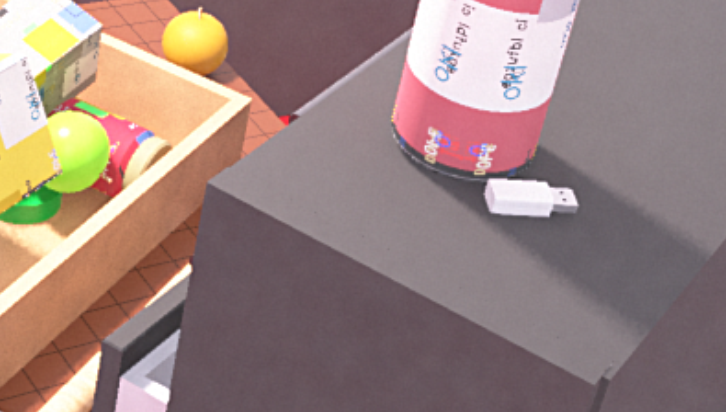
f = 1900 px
Prompt: The USB stick at (528, 197) and the can at (493, 26): distance?
Response: 0.3 ft or so.

Prompt: The spot at pixel (239, 56) and the spot at pixel (243, 319): distance?
Response: 7.1 ft or so.

Prompt: The spot at pixel (195, 162) and the spot at pixel (90, 67): distance?
Response: 0.4 ft or so.

Prompt: The spot at pixel (92, 8) and the spot at pixel (171, 151): distance?
Response: 1.1 ft or so.

Prompt: Report the depth value at the spot at pixel (92, 8).
Response: About 5.9 ft from the camera.

Prompt: what is distance of the spot at pixel (195, 162) to the camera
Response: Roughly 5.1 ft from the viewpoint.

Prompt: Let me know the depth of the can at (493, 26).
Response: 2.6 ft, roughly.

Prompt: Range to the USB stick at (528, 197)?
Response: 2.7 ft or so.

